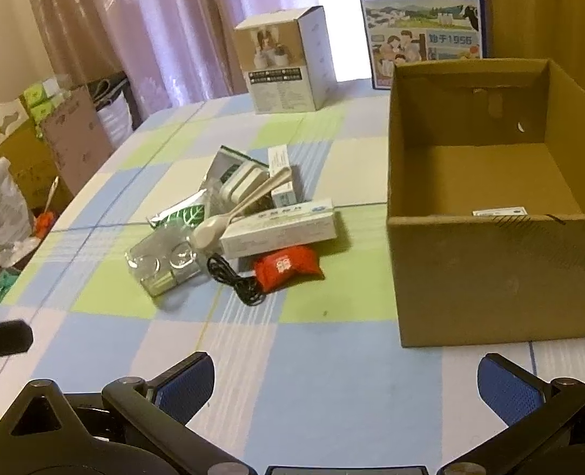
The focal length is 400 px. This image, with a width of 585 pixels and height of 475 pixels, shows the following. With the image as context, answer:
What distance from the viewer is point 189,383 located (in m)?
0.104

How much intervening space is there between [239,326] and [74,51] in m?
2.006

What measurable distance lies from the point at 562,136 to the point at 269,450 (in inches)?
18.66

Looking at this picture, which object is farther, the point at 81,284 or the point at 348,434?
the point at 81,284

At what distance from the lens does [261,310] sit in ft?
1.260

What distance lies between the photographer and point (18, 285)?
1.793 feet

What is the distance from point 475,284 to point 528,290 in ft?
0.131

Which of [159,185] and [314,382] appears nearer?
[314,382]

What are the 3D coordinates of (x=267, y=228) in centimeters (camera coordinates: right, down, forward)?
(-2.5, -0.9, 41.3)

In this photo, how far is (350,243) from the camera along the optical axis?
0.428 m

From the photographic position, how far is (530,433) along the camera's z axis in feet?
0.186

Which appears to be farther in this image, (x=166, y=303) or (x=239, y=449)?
(x=166, y=303)

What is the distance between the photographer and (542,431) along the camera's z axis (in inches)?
2.23

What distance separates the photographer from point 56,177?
1.233 m

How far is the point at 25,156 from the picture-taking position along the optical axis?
118.0cm

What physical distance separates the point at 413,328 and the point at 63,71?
2.169m

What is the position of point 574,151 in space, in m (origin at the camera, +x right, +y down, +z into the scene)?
(0.316, -0.104, 0.374)
